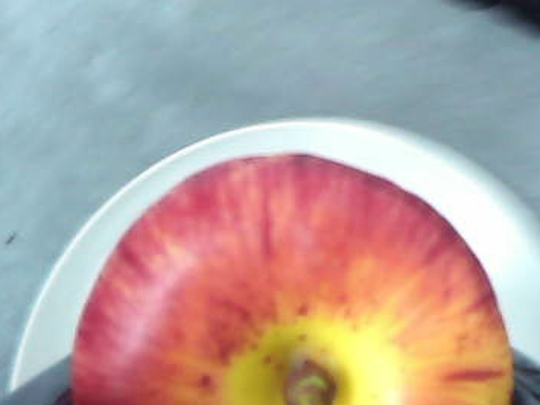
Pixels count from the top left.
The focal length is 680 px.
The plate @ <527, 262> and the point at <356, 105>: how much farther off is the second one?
70 millimetres.
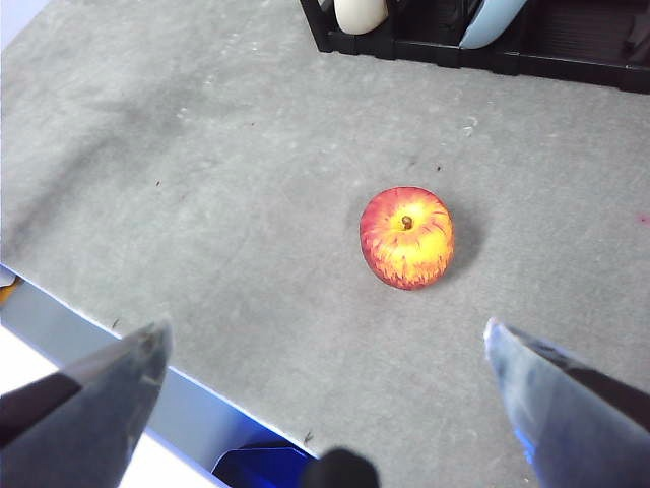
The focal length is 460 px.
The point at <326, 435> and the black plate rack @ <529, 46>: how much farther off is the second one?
98 millimetres.
